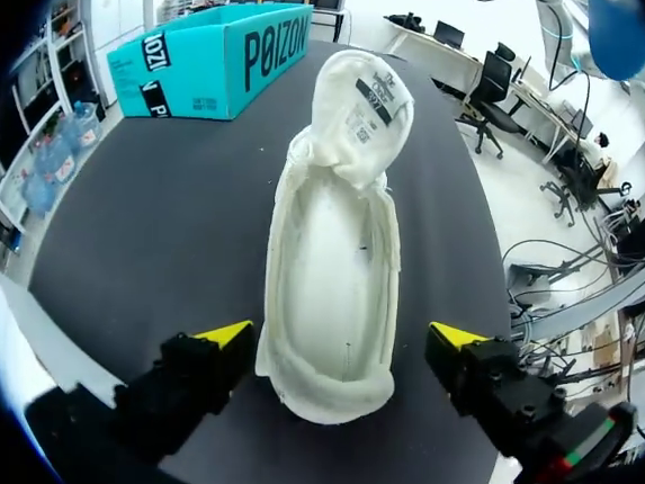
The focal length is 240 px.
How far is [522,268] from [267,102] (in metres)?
1.061

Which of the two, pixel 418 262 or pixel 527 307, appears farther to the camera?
pixel 527 307

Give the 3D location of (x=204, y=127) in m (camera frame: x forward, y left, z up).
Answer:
(0.299, 0.183, 0.173)

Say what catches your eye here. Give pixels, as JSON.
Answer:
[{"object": "sneaker", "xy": [336, 226]}]

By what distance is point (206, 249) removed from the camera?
214 millimetres

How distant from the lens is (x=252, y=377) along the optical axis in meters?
0.167

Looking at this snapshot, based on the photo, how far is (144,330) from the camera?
166 mm

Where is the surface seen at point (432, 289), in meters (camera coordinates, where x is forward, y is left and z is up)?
(0.227, -0.116, -0.051)

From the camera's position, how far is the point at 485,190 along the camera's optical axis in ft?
4.905

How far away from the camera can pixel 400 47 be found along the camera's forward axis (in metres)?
2.080

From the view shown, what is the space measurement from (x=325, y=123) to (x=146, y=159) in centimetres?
29.3

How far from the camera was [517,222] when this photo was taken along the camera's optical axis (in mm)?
1401

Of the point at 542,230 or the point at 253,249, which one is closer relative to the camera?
the point at 253,249

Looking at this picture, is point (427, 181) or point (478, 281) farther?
point (427, 181)

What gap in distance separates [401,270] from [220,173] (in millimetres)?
235

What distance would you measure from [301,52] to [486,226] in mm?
578

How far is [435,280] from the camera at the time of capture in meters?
0.233

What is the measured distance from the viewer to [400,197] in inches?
10.99
